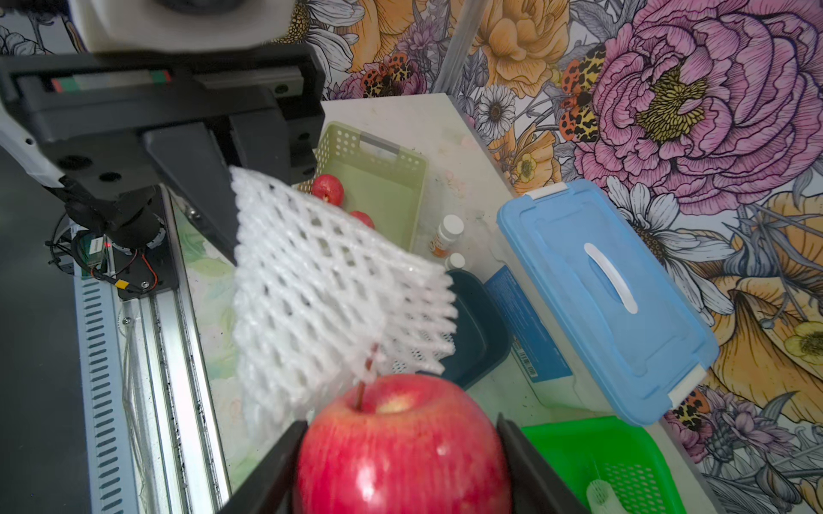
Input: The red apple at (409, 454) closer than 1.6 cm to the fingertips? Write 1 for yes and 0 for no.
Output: 0
